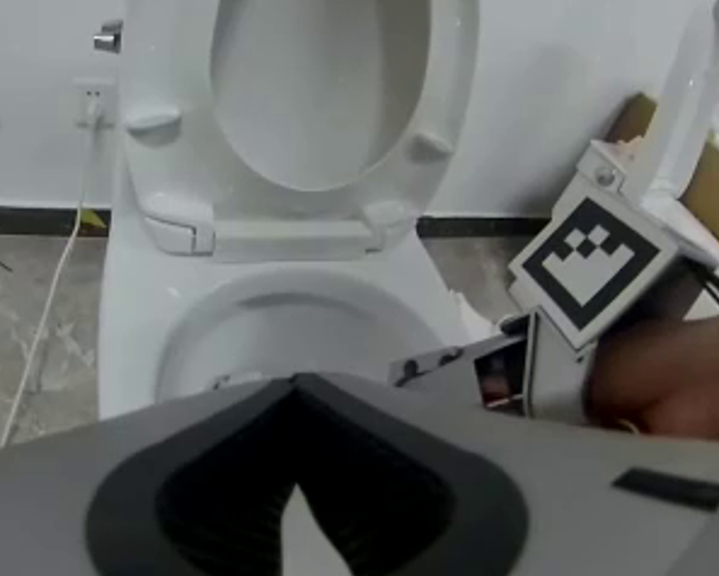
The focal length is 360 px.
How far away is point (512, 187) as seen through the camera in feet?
3.75

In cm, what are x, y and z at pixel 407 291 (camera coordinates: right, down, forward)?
(5.6, 0.5, 43.1)

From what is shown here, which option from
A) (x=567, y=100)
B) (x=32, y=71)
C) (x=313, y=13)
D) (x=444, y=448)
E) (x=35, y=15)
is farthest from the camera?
(x=567, y=100)

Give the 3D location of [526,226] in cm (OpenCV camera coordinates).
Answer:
(62.4, -20.8, 133.7)

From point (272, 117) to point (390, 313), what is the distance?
0.822 feet

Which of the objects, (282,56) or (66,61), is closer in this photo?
(282,56)

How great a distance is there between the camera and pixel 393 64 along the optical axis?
333 mm

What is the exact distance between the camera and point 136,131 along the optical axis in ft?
0.80

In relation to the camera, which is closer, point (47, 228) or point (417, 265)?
point (417, 265)

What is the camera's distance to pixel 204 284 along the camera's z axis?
0.34 metres

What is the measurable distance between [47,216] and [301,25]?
2.415ft

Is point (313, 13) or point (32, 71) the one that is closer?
point (313, 13)

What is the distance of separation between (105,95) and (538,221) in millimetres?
1428

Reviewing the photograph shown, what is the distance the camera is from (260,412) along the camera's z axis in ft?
0.30

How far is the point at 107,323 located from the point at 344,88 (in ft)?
1.08

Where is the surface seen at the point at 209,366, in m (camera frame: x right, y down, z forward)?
(-0.178, 0.102, 0.426)

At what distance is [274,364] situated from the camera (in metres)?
0.50

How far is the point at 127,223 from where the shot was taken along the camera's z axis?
33.0 centimetres

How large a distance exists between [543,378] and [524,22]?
0.86 metres

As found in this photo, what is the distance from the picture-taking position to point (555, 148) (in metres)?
1.07

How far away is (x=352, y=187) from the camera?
36.3 centimetres

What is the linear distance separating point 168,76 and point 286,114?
0.441ft

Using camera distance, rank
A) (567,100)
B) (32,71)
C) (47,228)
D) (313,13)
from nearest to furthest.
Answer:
1. (313,13)
2. (32,71)
3. (47,228)
4. (567,100)
